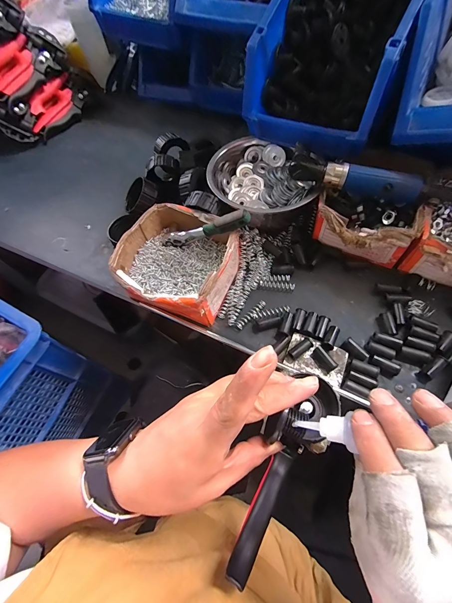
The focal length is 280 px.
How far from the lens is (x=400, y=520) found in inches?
5.25

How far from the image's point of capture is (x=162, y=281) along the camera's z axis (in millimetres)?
415

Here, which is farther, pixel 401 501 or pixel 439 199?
pixel 439 199

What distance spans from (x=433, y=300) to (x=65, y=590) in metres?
0.496

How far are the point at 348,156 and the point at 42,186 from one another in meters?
0.585

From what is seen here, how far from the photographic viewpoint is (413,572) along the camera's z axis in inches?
5.14

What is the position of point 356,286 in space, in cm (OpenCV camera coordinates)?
(19.7, -2.2, 41.9)

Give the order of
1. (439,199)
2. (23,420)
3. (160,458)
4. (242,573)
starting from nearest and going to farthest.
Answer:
(160,458) < (242,573) < (439,199) < (23,420)

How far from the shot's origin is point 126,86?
2.280ft

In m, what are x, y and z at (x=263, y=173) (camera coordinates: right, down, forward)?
(0.065, -0.224, 0.487)

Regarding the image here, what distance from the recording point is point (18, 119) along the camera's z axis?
2.020 feet

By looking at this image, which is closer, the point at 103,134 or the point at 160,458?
the point at 160,458

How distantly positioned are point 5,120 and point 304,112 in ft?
2.093

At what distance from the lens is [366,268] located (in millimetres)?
427

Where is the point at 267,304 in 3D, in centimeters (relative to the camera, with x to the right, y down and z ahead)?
(6.1, 0.5, 40.9)

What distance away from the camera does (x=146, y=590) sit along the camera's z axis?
0.703 feet

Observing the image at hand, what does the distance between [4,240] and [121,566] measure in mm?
568

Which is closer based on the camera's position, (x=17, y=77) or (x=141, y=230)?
(x=141, y=230)

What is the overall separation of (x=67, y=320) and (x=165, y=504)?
1.152 m

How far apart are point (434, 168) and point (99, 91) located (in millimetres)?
766

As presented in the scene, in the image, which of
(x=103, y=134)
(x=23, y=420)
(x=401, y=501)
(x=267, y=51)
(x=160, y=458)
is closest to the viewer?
(x=401, y=501)

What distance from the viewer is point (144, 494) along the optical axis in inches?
7.36

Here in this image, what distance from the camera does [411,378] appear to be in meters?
0.351
